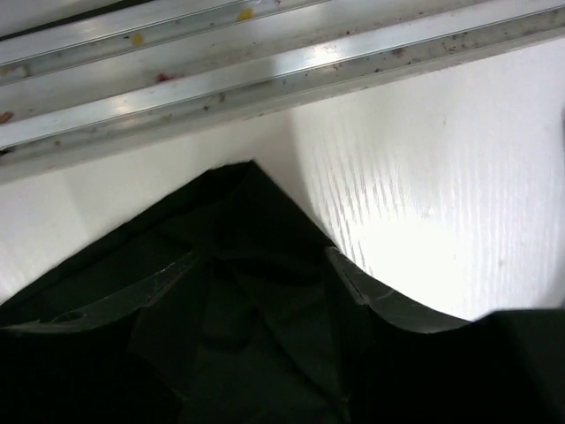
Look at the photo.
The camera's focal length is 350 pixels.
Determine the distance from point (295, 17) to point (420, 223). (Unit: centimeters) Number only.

12.2

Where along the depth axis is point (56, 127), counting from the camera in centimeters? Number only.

16.9

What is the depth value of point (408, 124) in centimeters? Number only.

15.6

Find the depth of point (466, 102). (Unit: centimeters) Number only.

15.3

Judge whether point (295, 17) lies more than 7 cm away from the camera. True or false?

True.

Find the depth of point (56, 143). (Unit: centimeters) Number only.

16.8

